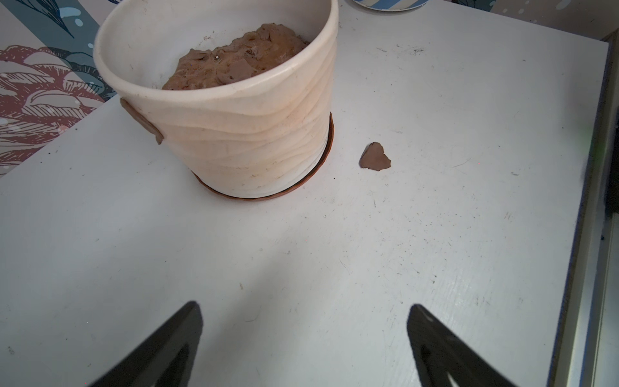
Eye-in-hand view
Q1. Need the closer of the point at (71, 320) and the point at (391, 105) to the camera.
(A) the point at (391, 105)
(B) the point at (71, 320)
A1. B

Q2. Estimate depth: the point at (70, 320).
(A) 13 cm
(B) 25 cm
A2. B

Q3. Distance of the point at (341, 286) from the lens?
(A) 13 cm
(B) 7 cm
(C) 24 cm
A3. C

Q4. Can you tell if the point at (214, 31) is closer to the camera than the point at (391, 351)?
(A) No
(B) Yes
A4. A

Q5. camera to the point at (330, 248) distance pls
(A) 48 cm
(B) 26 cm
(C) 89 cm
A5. B

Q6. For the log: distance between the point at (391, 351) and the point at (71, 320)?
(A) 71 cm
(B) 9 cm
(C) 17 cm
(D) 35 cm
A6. D

